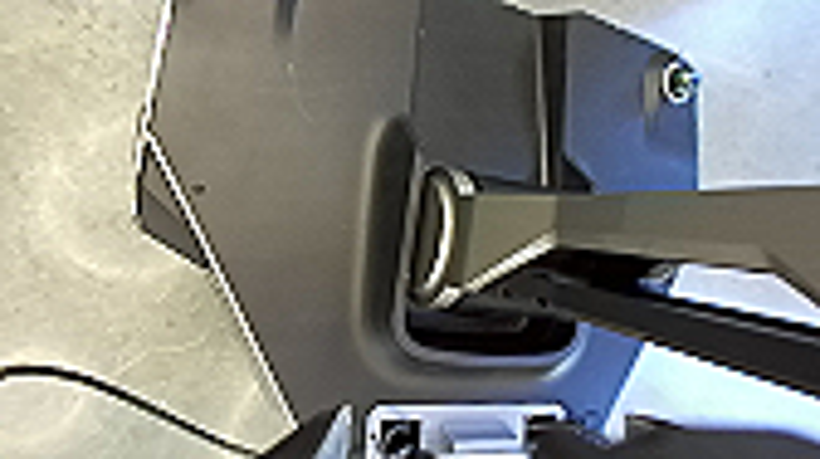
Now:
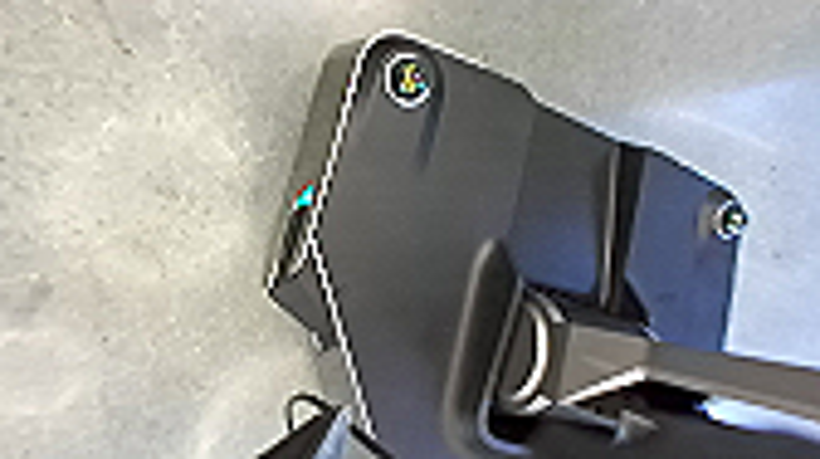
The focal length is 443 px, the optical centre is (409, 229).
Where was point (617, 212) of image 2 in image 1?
[546, 86]
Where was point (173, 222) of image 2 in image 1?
[52, 182]
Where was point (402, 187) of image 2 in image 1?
[260, 61]
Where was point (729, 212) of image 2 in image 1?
[676, 74]
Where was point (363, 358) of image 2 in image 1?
[237, 269]
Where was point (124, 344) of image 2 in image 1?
[17, 328]
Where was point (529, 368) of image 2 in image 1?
[435, 252]
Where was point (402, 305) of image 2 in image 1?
[280, 201]
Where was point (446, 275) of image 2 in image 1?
[333, 163]
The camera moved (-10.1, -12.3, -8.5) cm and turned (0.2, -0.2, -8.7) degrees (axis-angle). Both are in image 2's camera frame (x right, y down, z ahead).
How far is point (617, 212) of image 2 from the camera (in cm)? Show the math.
Match in image 1: (546, 86)
Lens distortion: small
Corrected for the turn = (546, 86) rotated by (-0.2, 0.2, 8.7) degrees = (567, 110)
Parallax in y = 110 - 212 = -102 px
Pixels from centre = 110 - 229 = -119 px
Depth = (focal length · move down - pixels from centre · move ahead) / parallax = (443 · (-12.3) - (-119) · (-8.5)) / (-102) = (-5448.9 - 1011.5) / (-102) = -6460.4 / (-102) = 63.3 cm
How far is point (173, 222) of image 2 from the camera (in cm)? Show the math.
Match in image 1: (52, 182)
Lens distortion: small
Corrected for the turn = (52, 182) rotated by (-0.2, 0.2, 8.7) degrees = (66, 131)
Parallax in x = 66 - 173 = -107 px
Pixels from centre = 66 - 409 = -343 px
Depth = (focal length · move right - pixels from centre · move ahead) / parallax = (443 · (-10.1) - (-343) · (-8.5)) / (-107) = (-4474.3 - 2915.5) / (-107) = -7389.8 / (-107) = 69.1 cm
